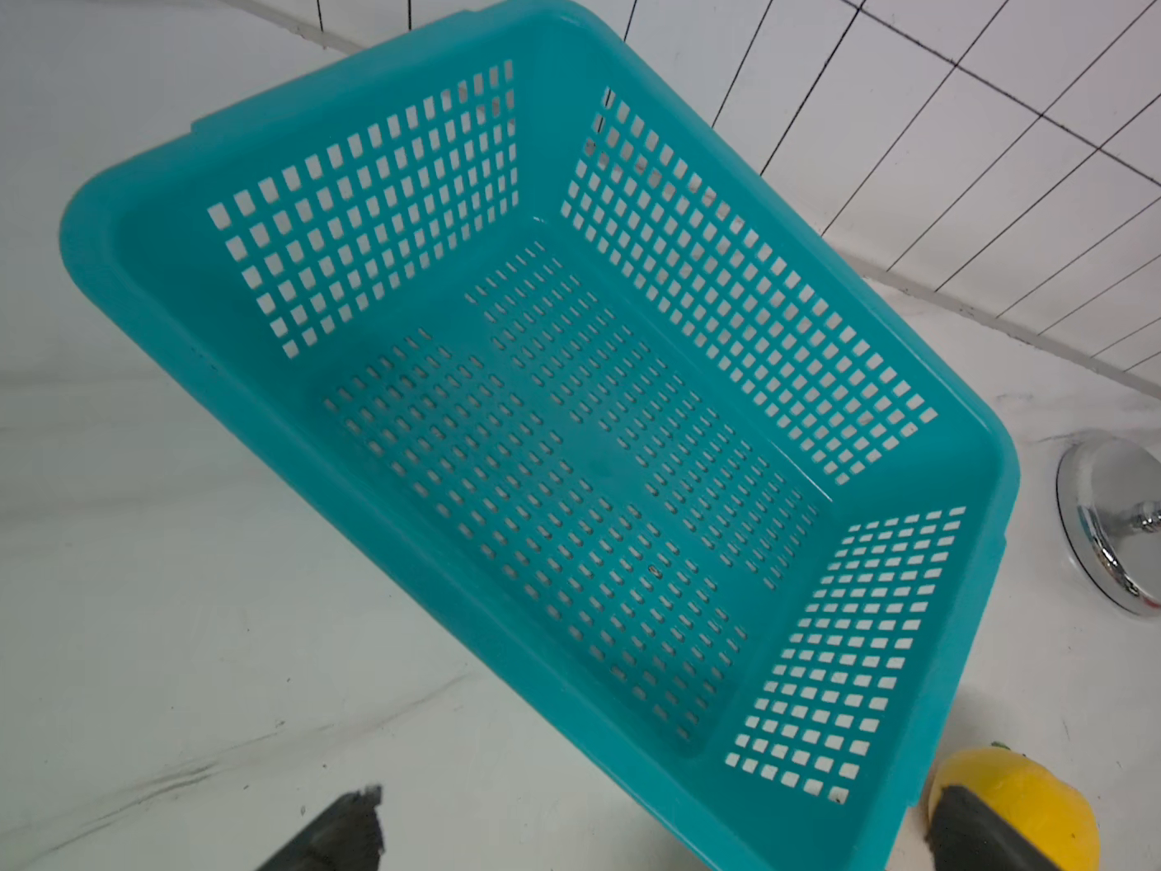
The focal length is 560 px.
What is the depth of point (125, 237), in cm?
18.2
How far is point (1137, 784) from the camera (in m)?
0.406
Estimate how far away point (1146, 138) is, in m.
0.394
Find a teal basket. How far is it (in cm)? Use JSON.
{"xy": [456, 266], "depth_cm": 32.9}
